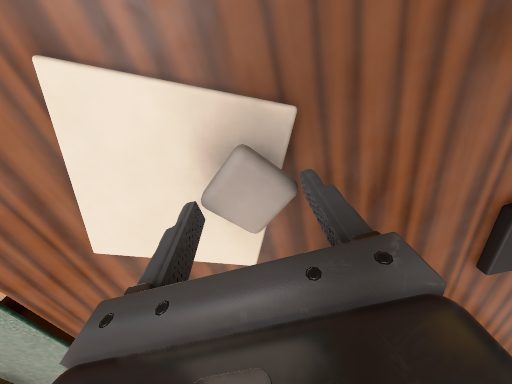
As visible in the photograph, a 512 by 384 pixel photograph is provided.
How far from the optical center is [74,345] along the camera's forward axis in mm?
61

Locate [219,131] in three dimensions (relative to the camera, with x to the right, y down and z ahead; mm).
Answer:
(-32, -53, 168)

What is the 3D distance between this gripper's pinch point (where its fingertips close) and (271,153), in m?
0.051

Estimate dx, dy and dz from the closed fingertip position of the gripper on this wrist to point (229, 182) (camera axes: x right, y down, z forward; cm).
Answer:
(-1.4, -1.1, -1.5)

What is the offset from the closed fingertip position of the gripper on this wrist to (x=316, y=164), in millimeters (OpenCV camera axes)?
(67, -32, 43)

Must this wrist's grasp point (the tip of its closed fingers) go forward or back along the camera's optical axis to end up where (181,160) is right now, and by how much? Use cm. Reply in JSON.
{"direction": "forward", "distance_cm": 2.5}

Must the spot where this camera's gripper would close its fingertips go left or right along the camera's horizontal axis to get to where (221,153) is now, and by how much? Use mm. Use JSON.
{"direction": "left", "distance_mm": 27}

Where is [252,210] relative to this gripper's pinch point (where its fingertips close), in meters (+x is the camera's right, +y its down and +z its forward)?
(0.002, 0.011, -0.002)

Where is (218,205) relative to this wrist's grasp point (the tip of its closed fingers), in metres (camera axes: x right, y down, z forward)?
(-0.024, 0.007, -0.006)

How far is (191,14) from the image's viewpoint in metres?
0.135

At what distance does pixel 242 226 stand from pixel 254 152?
0.062 m

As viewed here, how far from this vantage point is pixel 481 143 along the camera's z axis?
7.68 inches

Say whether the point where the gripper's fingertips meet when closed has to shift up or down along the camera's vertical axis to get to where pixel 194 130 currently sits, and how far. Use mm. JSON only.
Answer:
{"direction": "up", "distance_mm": 57}

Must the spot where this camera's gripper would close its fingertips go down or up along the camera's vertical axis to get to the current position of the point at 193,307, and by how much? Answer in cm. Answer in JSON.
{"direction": "down", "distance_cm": 3.2}

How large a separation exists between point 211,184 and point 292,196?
0.062 metres

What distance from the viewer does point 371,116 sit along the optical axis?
0.578 ft

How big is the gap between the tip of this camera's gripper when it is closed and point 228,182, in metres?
0.024

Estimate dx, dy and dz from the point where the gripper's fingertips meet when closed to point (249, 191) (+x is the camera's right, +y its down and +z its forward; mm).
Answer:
(0, -4, -11)

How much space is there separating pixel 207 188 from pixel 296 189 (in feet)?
0.224

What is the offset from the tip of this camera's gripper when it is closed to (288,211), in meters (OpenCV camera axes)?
(0.043, 0.019, 0.070)
